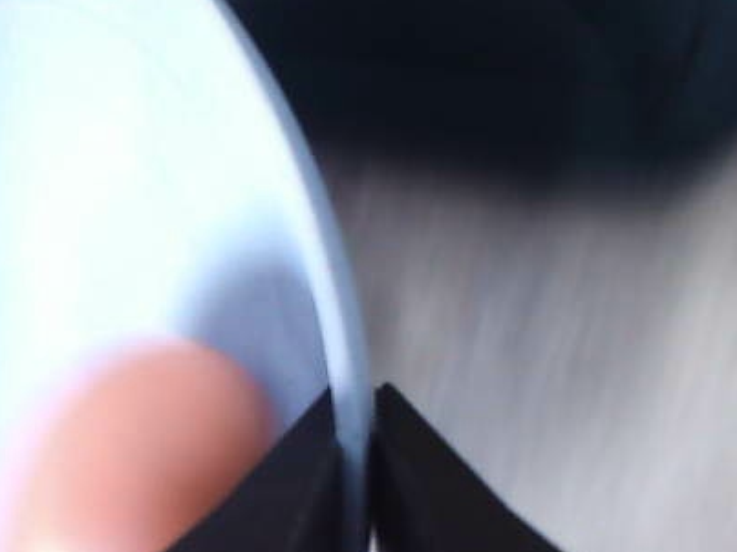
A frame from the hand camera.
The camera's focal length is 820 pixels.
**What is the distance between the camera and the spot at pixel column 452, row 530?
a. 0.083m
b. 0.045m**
a

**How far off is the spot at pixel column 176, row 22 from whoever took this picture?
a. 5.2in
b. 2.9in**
a

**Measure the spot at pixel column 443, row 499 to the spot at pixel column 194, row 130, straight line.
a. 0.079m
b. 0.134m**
a

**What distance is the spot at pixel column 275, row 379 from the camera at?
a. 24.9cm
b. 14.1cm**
b

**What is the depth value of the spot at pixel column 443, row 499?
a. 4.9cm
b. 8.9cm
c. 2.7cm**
b

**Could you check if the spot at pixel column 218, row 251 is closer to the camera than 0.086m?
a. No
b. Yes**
a

